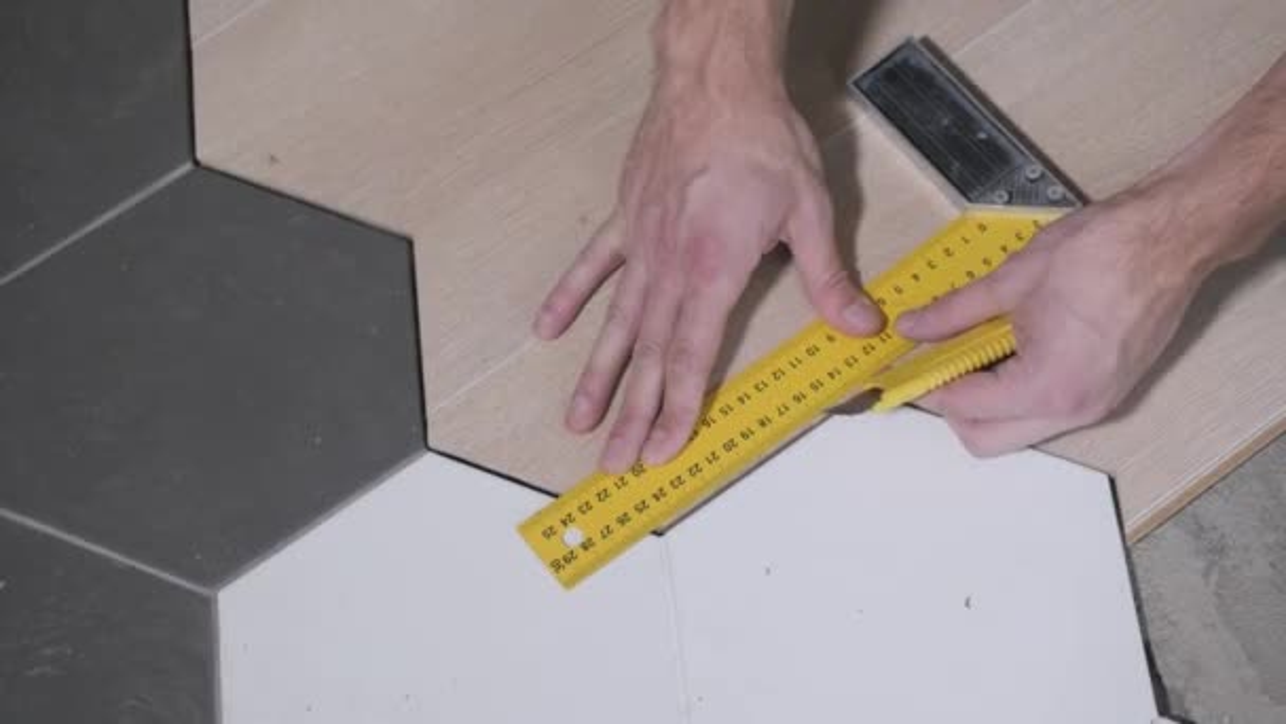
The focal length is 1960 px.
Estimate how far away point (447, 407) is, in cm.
94.7
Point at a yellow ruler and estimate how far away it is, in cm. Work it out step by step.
Pixel: (790, 399)
Opposite edges: (540, 559), (1056, 212)
Span in pixels = sqrt((1056 - 540)^2 + (559 - 212)^2) = 622 px
Real span ≈ 28.8 cm
Depth = focal length * real span / span in pixels = 1960 * 28.8 / 622 = 90.8 cm
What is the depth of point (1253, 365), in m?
0.91
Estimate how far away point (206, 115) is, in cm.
102.7
